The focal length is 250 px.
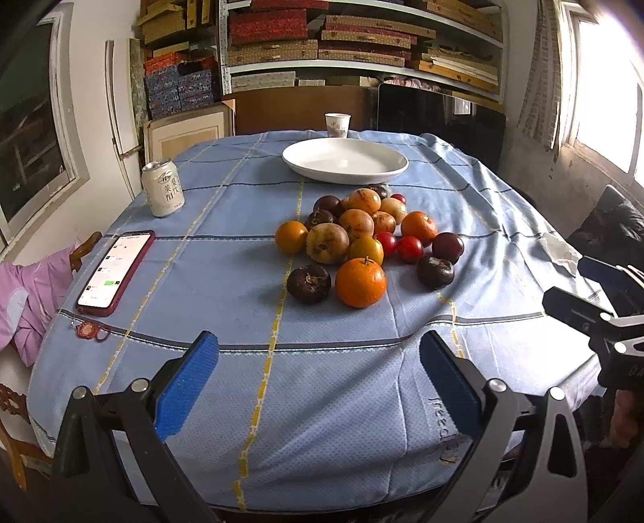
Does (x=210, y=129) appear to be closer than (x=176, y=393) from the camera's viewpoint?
No

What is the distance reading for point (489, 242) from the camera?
301mm

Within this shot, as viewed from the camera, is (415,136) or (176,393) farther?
(415,136)

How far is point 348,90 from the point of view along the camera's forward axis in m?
1.208

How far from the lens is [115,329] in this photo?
19.3 centimetres

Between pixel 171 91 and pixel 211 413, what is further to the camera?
pixel 171 91

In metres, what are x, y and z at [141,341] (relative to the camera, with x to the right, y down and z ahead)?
(-0.170, 0.073, 0.186)

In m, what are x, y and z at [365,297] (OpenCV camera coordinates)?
(0.040, 0.027, 0.207)

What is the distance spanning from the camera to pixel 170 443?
0.368ft

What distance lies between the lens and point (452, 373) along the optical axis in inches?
2.95

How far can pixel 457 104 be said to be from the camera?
113.3 centimetres

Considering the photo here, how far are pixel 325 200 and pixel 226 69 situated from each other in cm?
143.4

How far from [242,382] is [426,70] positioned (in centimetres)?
170.9

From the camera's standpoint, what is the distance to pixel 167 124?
3.821ft

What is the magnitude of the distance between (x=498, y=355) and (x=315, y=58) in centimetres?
157.3

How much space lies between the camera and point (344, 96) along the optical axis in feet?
4.036

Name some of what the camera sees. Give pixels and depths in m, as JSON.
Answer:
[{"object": "paper cup", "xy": [337, 125], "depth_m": 0.608}, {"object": "big orange", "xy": [360, 282], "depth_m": 0.205}, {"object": "blue tablecloth", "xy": [226, 258], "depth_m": 0.281}, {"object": "empty white plate", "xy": [345, 161], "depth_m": 0.511}, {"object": "phone", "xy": [117, 272], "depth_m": 0.246}, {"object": "drink can", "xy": [162, 192], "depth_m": 0.329}]

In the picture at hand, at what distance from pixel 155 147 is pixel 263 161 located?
1260 mm
